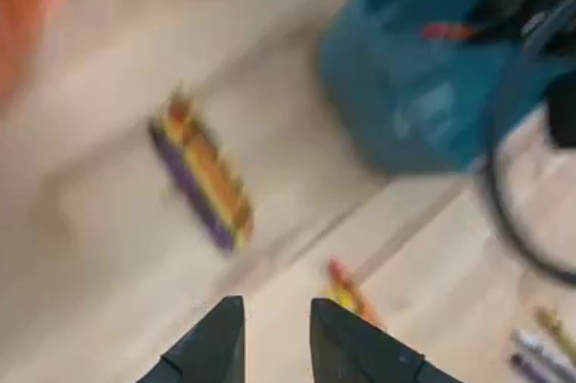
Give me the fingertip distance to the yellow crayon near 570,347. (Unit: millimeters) 415 millimeters
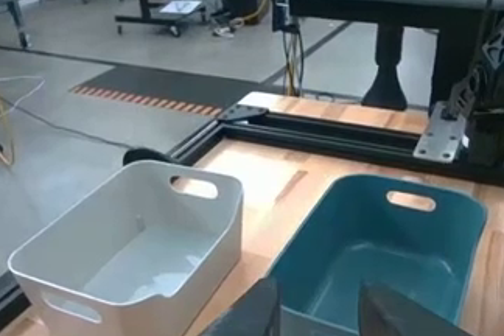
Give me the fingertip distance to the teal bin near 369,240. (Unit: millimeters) 424 millimeters
